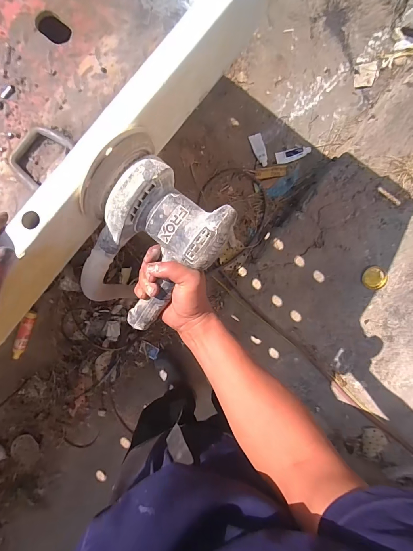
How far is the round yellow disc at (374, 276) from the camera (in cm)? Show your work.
Edges: (361, 278), (388, 278)
Physical size ≈ 11.2 cm
Size in pixels = 388 - 361 = 27 px
Focal length ≈ 290 px
Depth = focal length * physical size / size in pixels = 290 * 11.2 / 27 = 120.3 cm
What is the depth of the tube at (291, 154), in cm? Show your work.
Edges: (275, 160), (311, 149)
Physical size ≈ 17.0 cm
Size in pixels = sqrt((311 - 275)^2 + (160 - 149)^2) = 38 px
Depth = focal length * physical size / size in pixels = 290 * 17.0 / 38 = 129.7 cm
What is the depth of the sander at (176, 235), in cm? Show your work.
Edges: (173, 170), (84, 295)
Physical size ≈ 21.3 cm
Size in pixels = sqrt((173 - 84)^2 + (295 - 170)^2) = 153 px
Depth = focal length * physical size / size in pixels = 290 * 21.3 / 153 = 40.4 cm
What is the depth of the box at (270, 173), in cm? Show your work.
Edges: (254, 175), (286, 169)
Physical size ≈ 14.8 cm
Size in pixels = sqrt((286 - 254)^2 + (175 - 169)^2) = 33 px
Depth = focal length * physical size / size in pixels = 290 * 14.8 / 33 = 130.1 cm
